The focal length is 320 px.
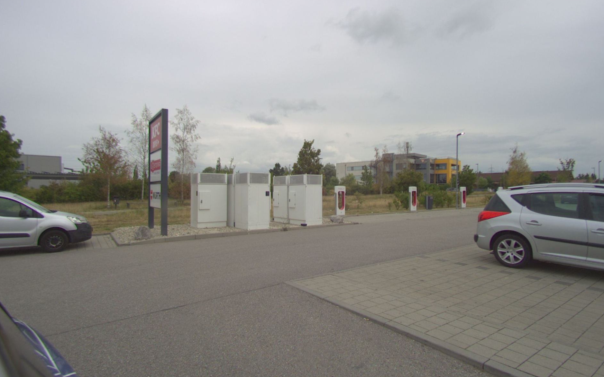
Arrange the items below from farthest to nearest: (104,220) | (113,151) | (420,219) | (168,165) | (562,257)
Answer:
(113,151) > (420,219) > (104,220) > (168,165) > (562,257)

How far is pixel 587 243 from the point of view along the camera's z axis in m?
5.08

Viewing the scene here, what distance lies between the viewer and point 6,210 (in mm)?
8343

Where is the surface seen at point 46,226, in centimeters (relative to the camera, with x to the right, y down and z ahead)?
(-703, 101, 873)

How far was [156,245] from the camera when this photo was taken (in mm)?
10361

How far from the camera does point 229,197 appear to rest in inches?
551

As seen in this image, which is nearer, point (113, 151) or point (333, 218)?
point (333, 218)

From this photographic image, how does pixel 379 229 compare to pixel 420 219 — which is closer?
pixel 379 229

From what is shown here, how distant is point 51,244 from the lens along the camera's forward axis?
8880mm

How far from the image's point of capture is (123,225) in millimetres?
15028

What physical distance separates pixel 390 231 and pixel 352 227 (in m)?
2.56

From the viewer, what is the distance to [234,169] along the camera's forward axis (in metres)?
43.4

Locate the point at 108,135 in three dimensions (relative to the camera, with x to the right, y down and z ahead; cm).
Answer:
(-1621, -437, 2664)

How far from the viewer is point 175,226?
14.6 m

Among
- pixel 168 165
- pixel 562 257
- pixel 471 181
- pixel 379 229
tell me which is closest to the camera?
pixel 562 257

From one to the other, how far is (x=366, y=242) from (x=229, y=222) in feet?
22.4

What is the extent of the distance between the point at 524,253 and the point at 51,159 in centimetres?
7725

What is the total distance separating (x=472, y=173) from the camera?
56.1 meters

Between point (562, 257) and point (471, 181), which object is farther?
point (471, 181)

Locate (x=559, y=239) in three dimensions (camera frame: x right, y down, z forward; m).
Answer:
(4.25, 0.82, 5.36)

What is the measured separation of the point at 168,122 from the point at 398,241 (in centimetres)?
853

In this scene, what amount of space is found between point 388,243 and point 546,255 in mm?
4124

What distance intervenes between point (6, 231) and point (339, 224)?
11.8 m
